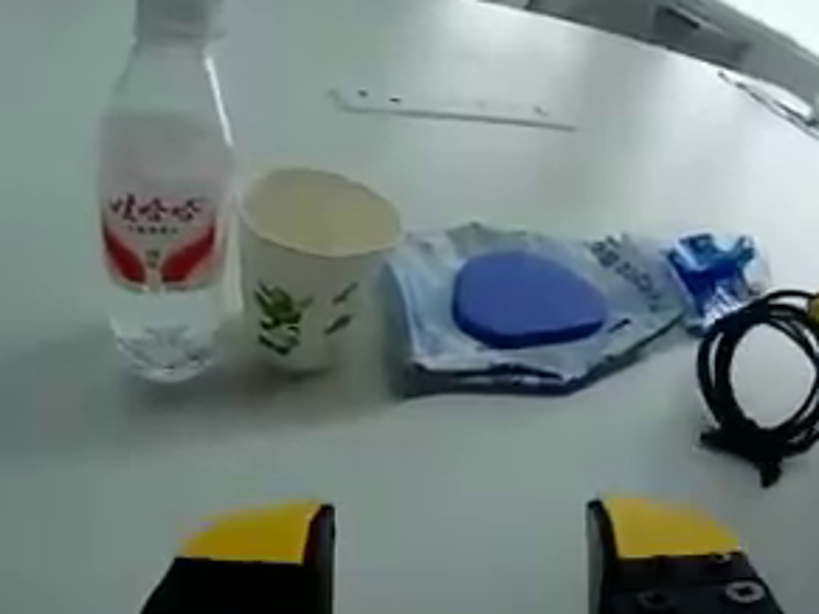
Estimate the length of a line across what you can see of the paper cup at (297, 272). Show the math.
True size ≈ 9.2 cm
Edges: (263, 356), (338, 176)
Size in the image = √((338 - 263)² + (356 - 176)²) = 195 px
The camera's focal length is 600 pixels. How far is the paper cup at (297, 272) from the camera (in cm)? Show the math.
Distance from the camera = focal length × true size / size in the image = 600 × 9.2 / 195 = 28.3 cm
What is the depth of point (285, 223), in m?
0.271
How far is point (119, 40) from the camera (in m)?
0.530
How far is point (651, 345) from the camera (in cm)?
38.7
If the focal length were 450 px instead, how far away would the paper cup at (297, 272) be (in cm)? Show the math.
Distance from the camera = focal length × true size / size in the image = 450 × 9.2 / 195 = 21.2 cm
